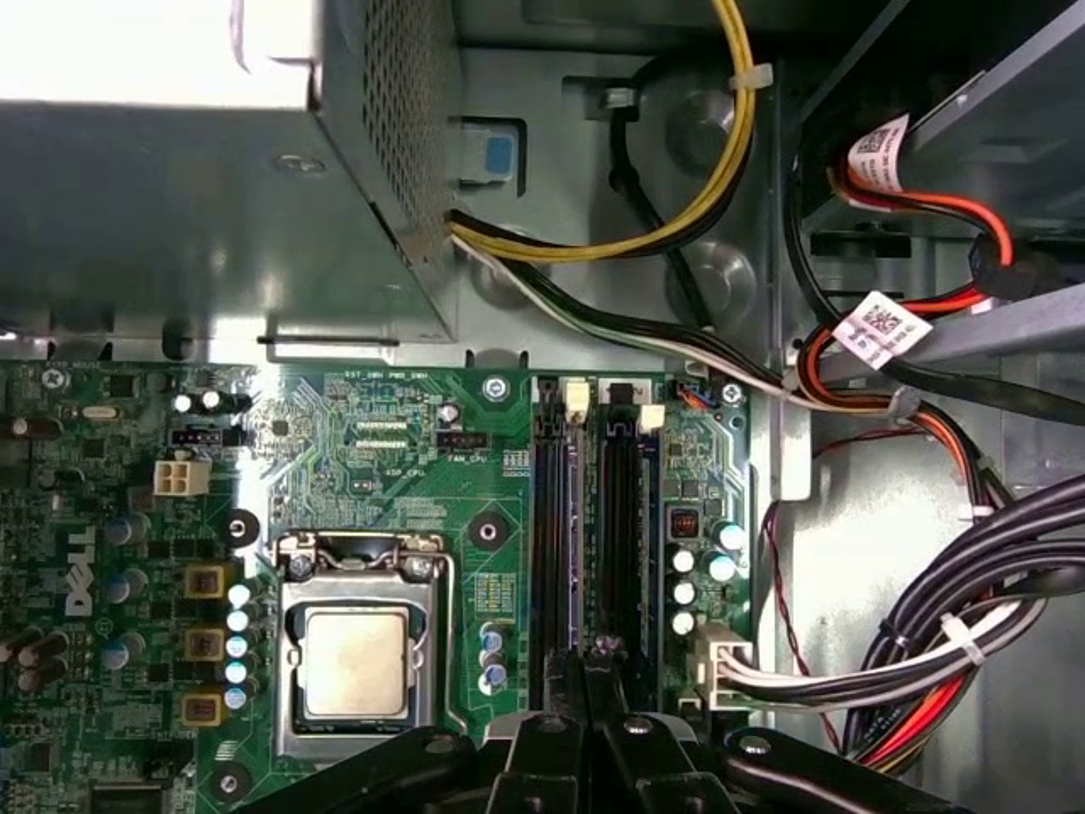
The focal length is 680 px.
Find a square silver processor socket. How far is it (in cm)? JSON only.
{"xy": [356, 648], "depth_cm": 19.6}
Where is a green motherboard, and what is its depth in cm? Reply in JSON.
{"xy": [228, 538], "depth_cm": 20.1}
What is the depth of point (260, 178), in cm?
8.2
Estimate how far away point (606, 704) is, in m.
0.123
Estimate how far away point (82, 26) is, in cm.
6.4
